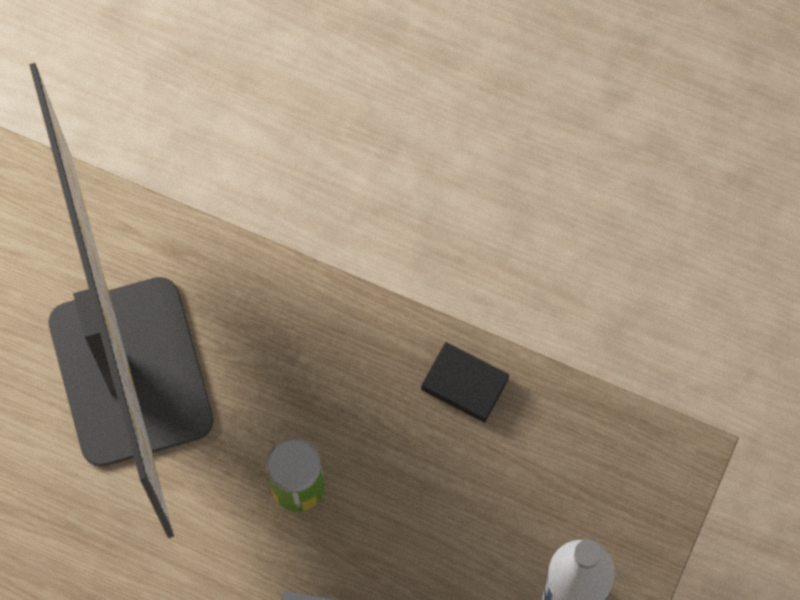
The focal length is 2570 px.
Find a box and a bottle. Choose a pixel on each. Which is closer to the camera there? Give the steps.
Box: pixel (465, 382), depth ≈ 320.2 cm
Bottle: pixel (580, 572), depth ≈ 289.6 cm
Compare the depths: 289.6 < 320.2
Closer to the camera: bottle
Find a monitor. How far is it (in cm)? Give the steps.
Position in the image: (145, 347)
Opposite edges: (50, 313), (172, 281)
Apparent size = √((172 − 50)² + (313 − 281)²) = 126 px
True size ≈ 15.9 cm
Distance = focal length × true size / apparent size = 2570 × 15.9 / 126 = 324.3 cm
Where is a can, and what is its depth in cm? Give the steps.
Position in the image: (295, 474)
Opposite edges: (269, 482), (321, 468)
Apparent size = √((321 − 269)² + (482 − 468)²) = 54 px
True size ≈ 6.5 cm
Distance = focal length × true size / apparent size = 2570 × 6.5 / 54 = 309.4 cm
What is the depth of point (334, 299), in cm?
326.2
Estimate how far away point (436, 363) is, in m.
3.209
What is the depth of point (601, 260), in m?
3.938
